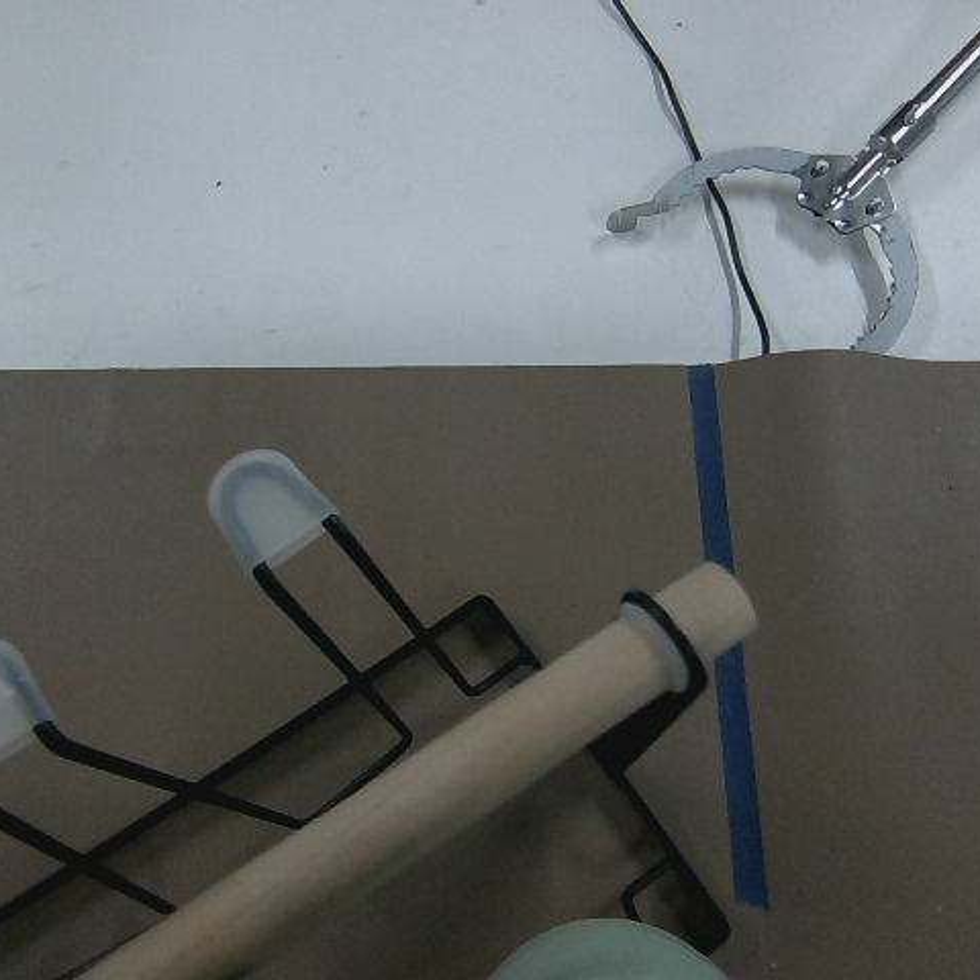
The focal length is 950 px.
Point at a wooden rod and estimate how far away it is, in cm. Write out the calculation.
Pixel: (446, 799)
Edge pixels: (397, 764), (446, 840)
Size in the image = √((446 - 397)² + (840 - 764)²) = 90 px
Actual size ≈ 1.4 cm
Distance = focal length × actual size / size in the image = 950 × 1.4 / 90 = 14.8 cm
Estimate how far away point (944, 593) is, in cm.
33.6
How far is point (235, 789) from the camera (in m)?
0.312
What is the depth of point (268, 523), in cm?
18.1
